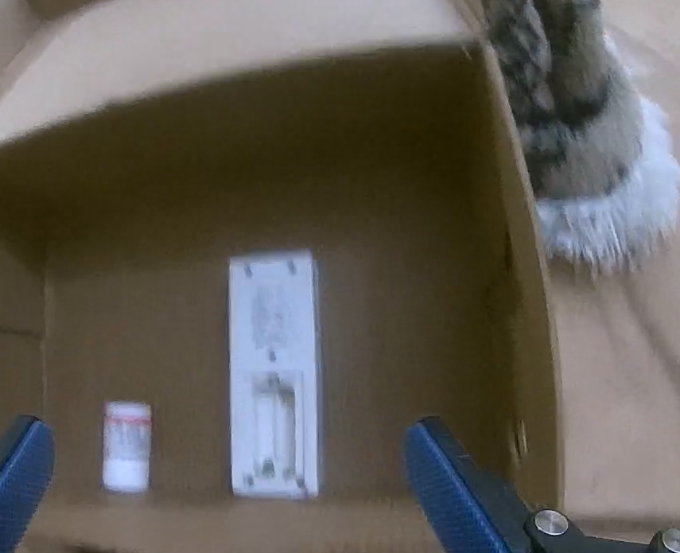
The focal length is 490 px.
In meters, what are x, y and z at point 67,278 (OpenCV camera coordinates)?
(-0.176, 0.001, 0.283)

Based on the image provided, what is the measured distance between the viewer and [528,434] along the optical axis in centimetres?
18.2

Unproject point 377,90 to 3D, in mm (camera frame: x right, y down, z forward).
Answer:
(19, -81, 203)

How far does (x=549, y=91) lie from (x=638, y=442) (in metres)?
0.218

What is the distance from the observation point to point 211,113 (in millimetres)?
205

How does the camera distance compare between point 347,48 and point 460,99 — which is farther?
point 460,99

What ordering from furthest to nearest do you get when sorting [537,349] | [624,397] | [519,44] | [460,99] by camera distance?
[519,44]
[624,397]
[460,99]
[537,349]

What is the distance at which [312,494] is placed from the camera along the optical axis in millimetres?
222

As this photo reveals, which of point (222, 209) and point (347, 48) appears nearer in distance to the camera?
point (347, 48)

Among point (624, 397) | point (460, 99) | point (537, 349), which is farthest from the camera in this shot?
point (624, 397)

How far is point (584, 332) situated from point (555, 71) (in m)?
0.166

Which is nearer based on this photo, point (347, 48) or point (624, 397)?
point (347, 48)

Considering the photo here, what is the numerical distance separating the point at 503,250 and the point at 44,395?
281 millimetres

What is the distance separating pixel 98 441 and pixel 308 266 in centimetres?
16.4

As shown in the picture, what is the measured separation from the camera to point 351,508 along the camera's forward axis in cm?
20.6

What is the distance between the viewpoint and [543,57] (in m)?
0.270

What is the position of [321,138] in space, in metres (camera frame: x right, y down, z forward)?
(-0.008, -0.069, 0.241)

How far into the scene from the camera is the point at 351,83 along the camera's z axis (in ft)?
0.646

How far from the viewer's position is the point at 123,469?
0.231 metres

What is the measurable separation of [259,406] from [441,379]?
0.092 metres

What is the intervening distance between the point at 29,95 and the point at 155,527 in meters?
0.227

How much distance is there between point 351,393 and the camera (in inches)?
9.62

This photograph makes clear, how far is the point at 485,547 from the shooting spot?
72 millimetres
